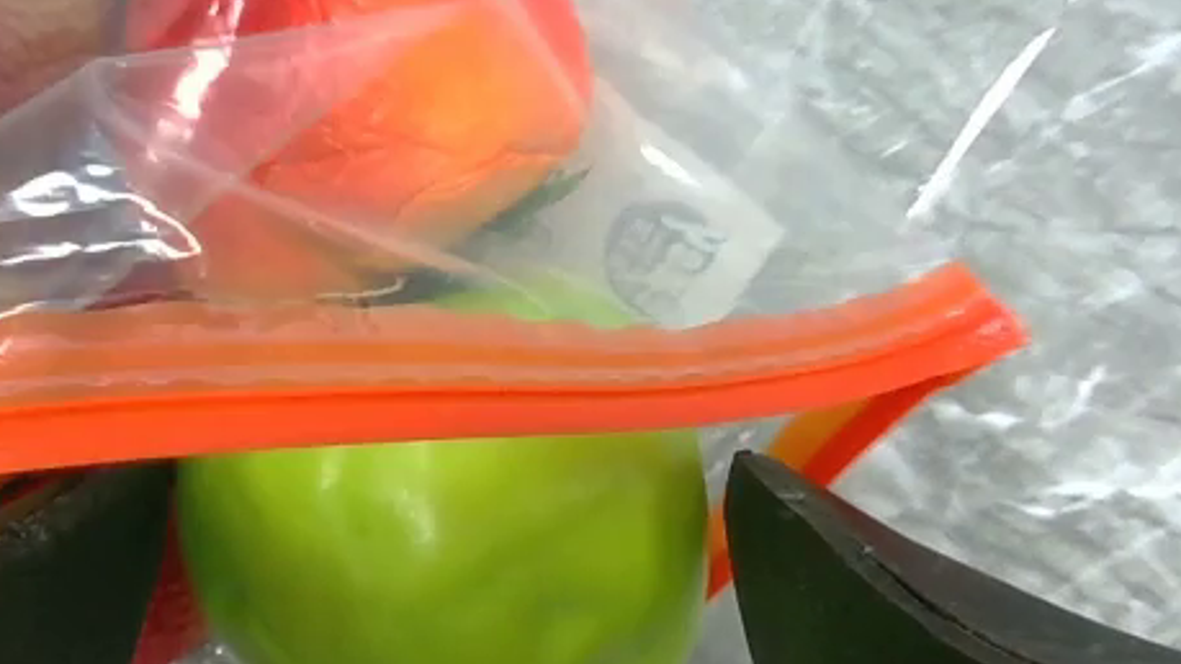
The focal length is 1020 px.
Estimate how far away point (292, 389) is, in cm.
10.0
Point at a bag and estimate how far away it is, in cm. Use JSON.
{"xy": [235, 57], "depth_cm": 14.2}
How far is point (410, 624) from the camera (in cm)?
12.0
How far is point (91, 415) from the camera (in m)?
0.09
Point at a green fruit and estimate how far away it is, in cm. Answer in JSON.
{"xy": [464, 613], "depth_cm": 12.1}
